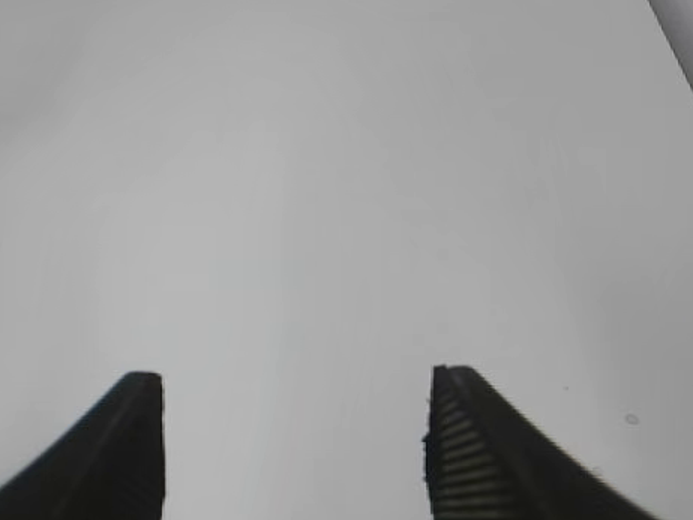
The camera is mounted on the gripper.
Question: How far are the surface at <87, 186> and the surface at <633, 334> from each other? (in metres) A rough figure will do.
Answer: 0.34 metres.

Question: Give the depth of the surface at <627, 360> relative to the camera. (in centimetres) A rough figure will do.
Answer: 42 centimetres.

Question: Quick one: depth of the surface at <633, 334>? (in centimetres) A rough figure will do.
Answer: 43 centimetres.

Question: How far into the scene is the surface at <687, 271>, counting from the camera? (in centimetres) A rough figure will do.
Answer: 46 centimetres.

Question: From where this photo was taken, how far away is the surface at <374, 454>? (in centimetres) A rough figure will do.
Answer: 37 centimetres.

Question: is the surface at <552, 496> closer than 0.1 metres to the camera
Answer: Yes.

